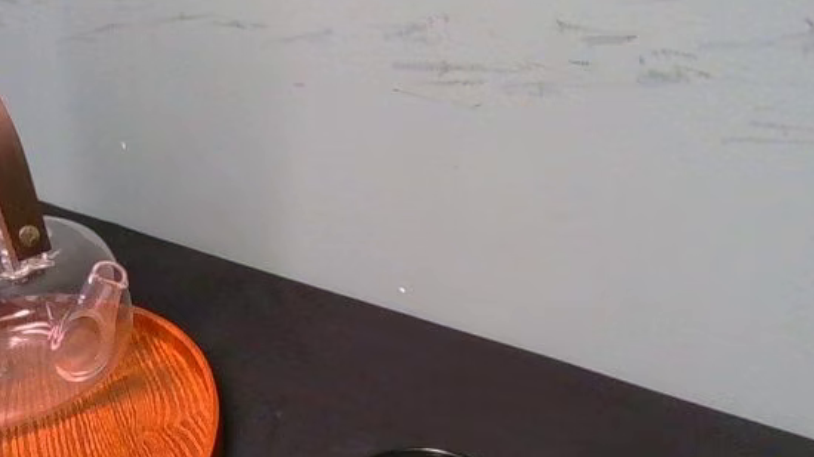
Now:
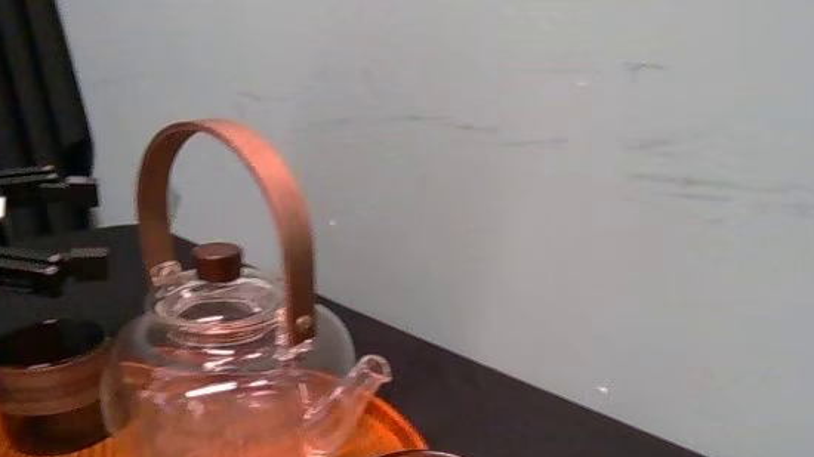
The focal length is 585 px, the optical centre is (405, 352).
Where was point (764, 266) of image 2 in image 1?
[519, 149]
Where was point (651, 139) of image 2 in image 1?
[407, 25]
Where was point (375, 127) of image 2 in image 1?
[143, 30]
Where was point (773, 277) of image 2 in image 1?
[528, 158]
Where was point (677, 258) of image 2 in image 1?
[445, 148]
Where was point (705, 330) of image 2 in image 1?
[479, 218]
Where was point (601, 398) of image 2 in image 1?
[401, 299]
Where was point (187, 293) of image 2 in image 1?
out of view
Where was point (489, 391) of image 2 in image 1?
[292, 303]
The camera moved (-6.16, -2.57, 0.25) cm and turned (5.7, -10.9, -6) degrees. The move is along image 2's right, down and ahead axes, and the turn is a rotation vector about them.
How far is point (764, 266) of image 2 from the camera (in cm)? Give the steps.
In image 1: (519, 149)
Lens distortion: small
Without the rotation = (519, 149) rotated by (-5.7, 10.9, 6) degrees = (654, 221)
Parallax in x = 654 - 764 = -110 px
Pixels from centre = 654 - 405 = 249 px
Depth = (focal length * move right - pixels from centre * move ahead) / parallax = (585 * (-6.16) - 249 * 0.25) / (-110) = (-3603.6 - 62.25) / (-110) = -3665.85 / (-110) = 33.3 cm
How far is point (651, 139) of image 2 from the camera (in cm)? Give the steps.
In image 1: (407, 25)
Lens distortion: small
Without the rotation = (407, 25) rotated by (-5.7, 10.9, 6) degrees = (547, 99)
Parallax in x = 547 - 651 = -104 px
Pixels from centre = 547 - 405 = 142 px
Depth = (focal length * move right - pixels from centre * move ahead) / parallax = (585 * (-6.16) - 142 * 0.25) / (-104) = (-3603.6 - 35.5) / (-104) = -3639.1 / (-104) = 35.0 cm
